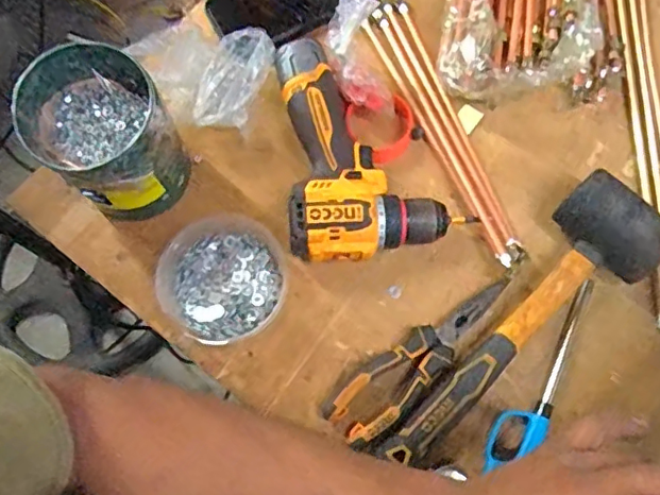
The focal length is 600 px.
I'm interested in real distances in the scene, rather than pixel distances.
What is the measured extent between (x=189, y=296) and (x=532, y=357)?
12.51 inches

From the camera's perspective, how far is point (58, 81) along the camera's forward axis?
500 mm

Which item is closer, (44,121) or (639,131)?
(44,121)

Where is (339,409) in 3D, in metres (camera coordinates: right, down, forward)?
(0.008, 0.141, 0.508)

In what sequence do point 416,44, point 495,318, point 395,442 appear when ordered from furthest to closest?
1. point 416,44
2. point 495,318
3. point 395,442

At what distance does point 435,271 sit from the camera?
56.1cm

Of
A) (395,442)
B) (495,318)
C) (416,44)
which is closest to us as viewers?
(395,442)

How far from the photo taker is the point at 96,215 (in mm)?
575

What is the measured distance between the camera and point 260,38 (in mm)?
578

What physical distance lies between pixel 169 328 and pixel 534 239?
35.4 centimetres

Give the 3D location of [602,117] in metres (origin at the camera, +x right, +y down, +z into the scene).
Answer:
(0.268, -0.127, 0.596)

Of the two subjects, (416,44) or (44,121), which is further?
(416,44)

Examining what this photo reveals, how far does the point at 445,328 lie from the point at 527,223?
135 mm

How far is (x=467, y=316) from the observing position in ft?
1.766

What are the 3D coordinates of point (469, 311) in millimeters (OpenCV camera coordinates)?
(127, 60, 540)

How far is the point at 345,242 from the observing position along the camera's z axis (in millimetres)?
525

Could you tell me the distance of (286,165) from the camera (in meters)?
0.583

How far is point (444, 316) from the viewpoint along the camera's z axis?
0.549m

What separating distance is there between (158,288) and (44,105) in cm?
17.8

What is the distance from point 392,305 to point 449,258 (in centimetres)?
7.0

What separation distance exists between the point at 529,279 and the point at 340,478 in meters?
0.322

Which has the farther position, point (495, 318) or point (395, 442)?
point (495, 318)

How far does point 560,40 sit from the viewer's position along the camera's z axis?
23.55 inches
